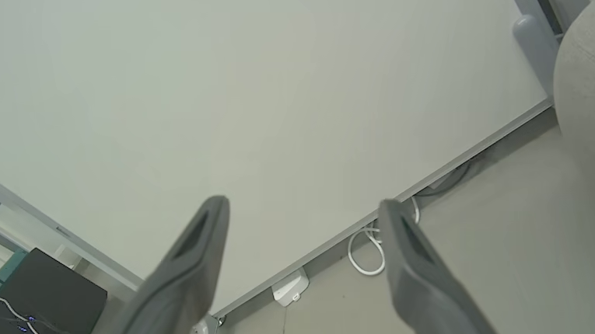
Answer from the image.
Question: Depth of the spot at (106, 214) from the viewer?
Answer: 832 millimetres

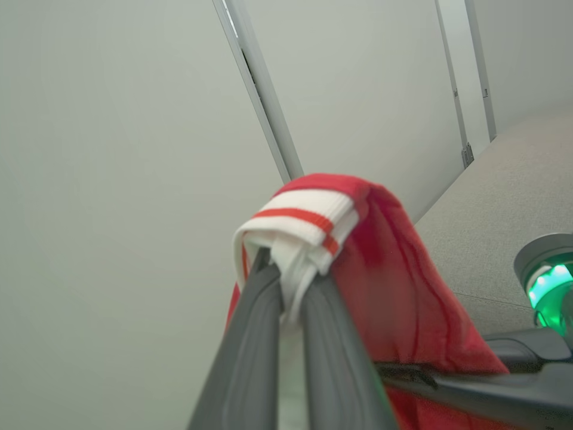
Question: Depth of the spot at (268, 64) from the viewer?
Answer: 677 millimetres

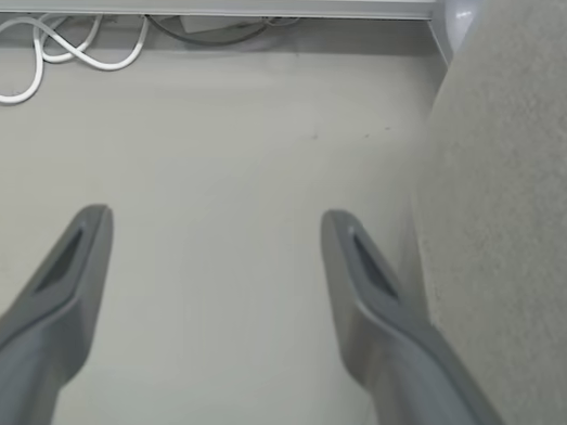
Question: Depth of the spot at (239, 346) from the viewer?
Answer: 406 millimetres

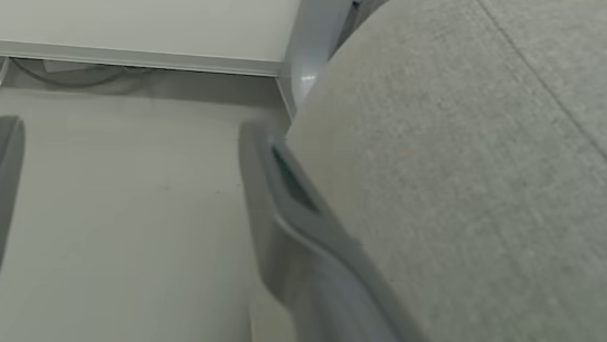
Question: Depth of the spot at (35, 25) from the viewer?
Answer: 513 millimetres

